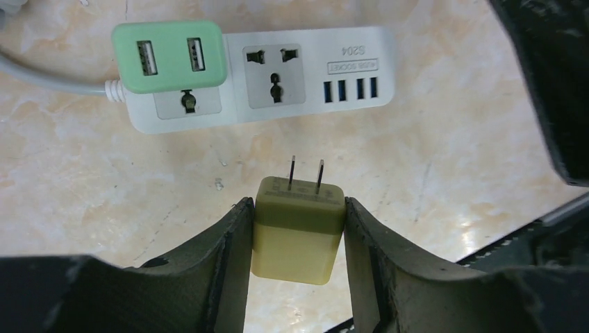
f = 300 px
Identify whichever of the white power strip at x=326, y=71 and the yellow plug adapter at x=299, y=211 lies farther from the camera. white power strip
